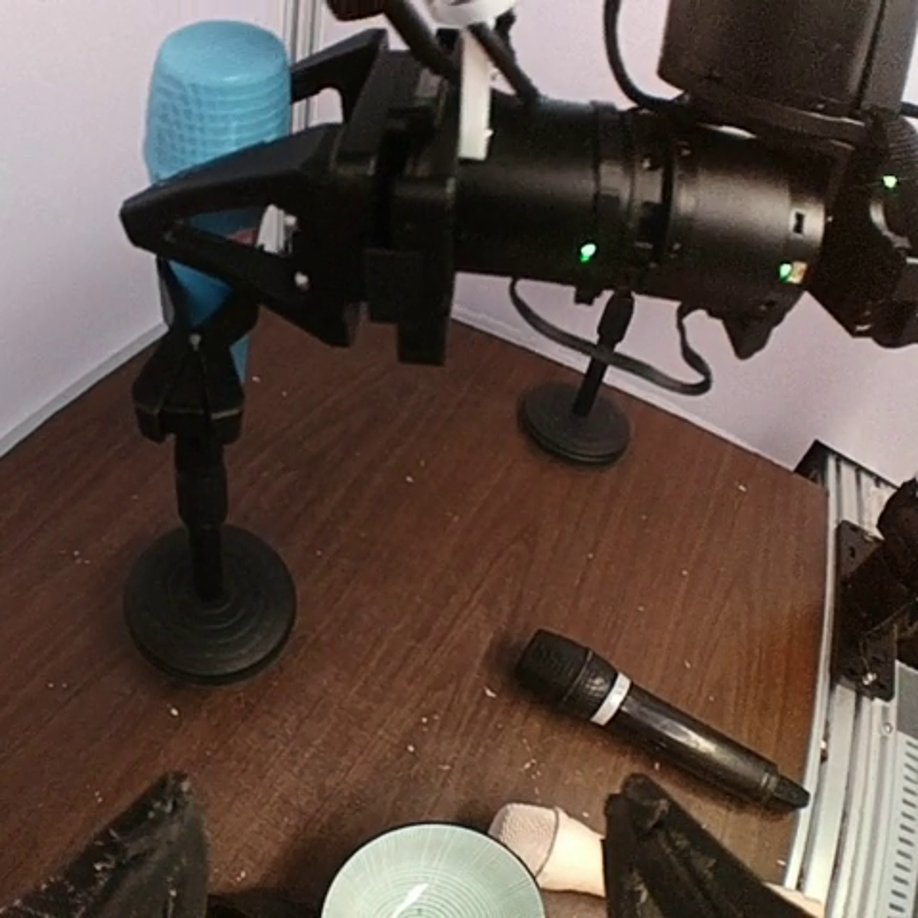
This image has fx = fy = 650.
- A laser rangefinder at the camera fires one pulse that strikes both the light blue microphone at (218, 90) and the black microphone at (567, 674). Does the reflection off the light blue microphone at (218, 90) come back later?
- No
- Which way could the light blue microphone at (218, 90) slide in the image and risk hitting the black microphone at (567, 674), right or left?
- Right
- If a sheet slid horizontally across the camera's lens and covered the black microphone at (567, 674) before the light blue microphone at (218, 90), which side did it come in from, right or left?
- Right
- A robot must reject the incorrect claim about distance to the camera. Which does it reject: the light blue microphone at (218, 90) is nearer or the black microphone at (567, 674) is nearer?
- The black microphone is nearer
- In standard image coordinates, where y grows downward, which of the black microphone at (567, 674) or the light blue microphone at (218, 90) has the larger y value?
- The black microphone
